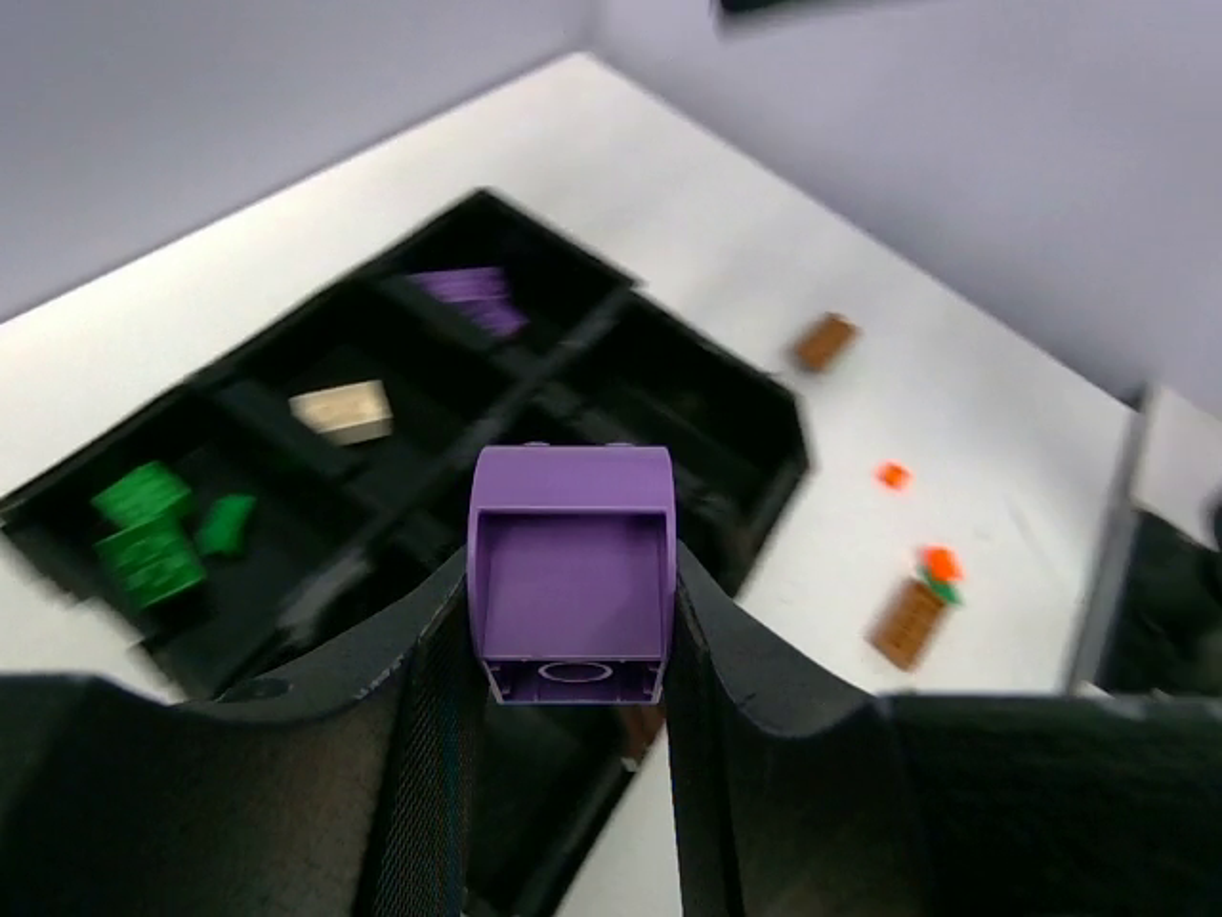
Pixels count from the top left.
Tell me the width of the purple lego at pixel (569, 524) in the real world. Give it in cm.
3.2 cm
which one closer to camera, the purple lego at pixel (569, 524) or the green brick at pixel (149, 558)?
Going with the purple lego.
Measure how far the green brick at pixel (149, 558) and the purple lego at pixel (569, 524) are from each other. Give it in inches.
Around 14.1 in.
